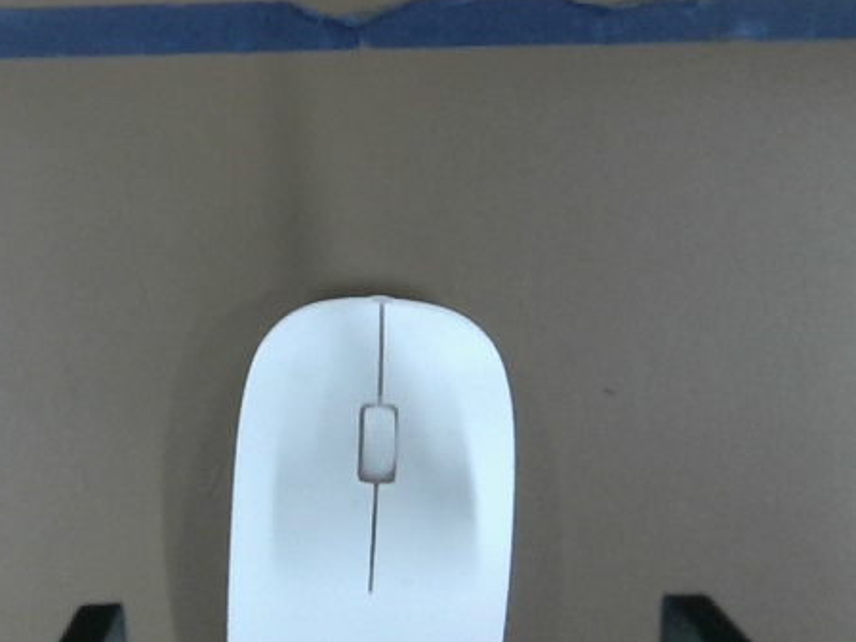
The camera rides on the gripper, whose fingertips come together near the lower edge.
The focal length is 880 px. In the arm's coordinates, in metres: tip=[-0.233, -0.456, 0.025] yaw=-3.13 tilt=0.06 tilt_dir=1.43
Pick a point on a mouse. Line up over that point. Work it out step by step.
Mouse: pixel (370, 515)
Where the gripper would land: (382, 566)
Offset right in the image ~ -0.002 m
Offset up in the image ~ 0.011 m
Image right, in the arm's axes = (cos(yaw), sin(yaw)) = (cos(-3.13), sin(-3.13)) = (-1.000, -0.012)
Image up, in the arm's axes = (-sin(yaw), cos(yaw)) = (0.012, -1.000)
Move = offset right * image right + offset up * image up = -0.002 * (-1.000, -0.012) + 0.011 * (0.012, -1.000) = (0.002, -0.011) m
Target = tip + move = (-0.233, -0.456) + (0.002, -0.011) = (-0.231, -0.467) m
Distance to move = sqrt(0.002**2 + (-0.011)**2) = 0.011 m
Lined up before the move (within 0.02 m)? 0.011 < 0.02, so yes
